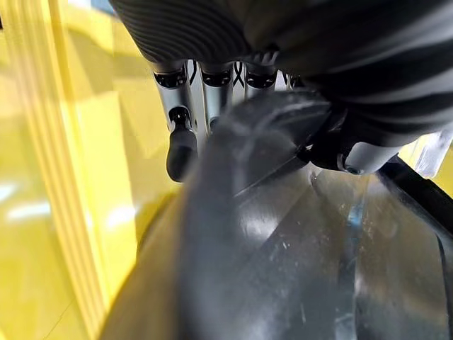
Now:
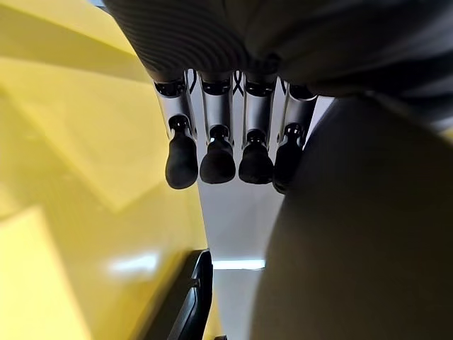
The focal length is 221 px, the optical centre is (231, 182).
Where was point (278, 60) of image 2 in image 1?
on the gripper
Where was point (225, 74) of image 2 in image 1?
on the gripper
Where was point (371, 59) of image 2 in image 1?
on the gripper
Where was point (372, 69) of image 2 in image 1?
on the gripper
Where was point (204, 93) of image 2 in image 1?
on the gripper
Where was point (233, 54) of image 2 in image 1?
on the gripper
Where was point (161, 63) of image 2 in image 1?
on the gripper
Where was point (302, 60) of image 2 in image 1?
on the gripper
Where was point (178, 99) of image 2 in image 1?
on the gripper
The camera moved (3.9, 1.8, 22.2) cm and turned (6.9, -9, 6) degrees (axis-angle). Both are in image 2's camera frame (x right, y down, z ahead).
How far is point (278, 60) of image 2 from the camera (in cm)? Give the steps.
Same point in image 1: it moves with the camera, so can't triangulate
Depth by eye: about 6.6 cm
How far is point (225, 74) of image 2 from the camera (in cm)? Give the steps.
Same point in image 1: it moves with the camera, so can't triangulate
Depth by eye: about 10.1 cm
